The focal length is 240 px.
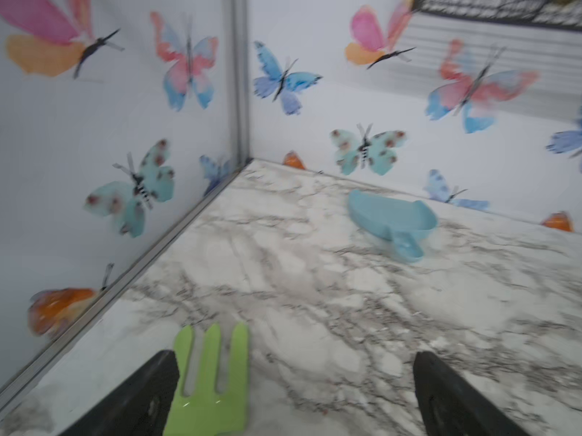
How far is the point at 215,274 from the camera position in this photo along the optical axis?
0.31 meters

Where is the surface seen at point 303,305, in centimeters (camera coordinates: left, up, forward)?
(-1.5, -9.7, 28.6)

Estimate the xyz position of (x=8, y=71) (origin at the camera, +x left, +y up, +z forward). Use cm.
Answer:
(23.1, 11.3, 20.4)

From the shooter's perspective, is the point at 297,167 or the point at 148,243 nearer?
the point at 148,243

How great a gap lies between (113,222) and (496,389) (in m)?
0.47

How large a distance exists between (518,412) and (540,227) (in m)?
0.39

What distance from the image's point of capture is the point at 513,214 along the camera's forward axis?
50.1 cm

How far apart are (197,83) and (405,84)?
14.66 inches

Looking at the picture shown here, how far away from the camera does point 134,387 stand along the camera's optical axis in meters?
0.07

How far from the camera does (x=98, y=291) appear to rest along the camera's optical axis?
1.016 ft

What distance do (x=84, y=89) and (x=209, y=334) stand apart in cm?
27.2

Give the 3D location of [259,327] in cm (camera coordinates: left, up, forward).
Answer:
(3.4, -11.0, 26.2)

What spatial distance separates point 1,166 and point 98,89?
11.4 cm

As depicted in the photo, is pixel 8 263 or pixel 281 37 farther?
pixel 281 37

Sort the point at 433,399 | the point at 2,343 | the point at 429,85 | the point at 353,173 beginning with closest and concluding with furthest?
the point at 433,399 < the point at 2,343 < the point at 429,85 < the point at 353,173

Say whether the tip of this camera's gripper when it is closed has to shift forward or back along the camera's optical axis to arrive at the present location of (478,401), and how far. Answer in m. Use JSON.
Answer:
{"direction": "back", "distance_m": 0.029}

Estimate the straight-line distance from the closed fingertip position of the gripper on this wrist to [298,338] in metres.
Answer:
0.18

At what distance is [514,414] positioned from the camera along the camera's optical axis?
0.725 ft

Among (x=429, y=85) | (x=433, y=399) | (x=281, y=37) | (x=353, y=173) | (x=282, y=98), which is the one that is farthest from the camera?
(x=353, y=173)

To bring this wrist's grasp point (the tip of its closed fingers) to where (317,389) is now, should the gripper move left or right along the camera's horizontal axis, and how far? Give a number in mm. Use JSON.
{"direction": "right", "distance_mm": 24}

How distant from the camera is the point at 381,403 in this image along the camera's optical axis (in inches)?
8.63

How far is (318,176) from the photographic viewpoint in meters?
0.54

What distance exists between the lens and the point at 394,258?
14.15 inches

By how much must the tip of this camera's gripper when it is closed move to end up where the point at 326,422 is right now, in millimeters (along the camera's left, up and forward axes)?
(-29, -111, 111)

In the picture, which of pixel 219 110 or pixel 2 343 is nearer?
pixel 2 343

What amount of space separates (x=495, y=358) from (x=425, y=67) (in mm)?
424

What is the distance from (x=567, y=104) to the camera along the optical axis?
0.40 meters
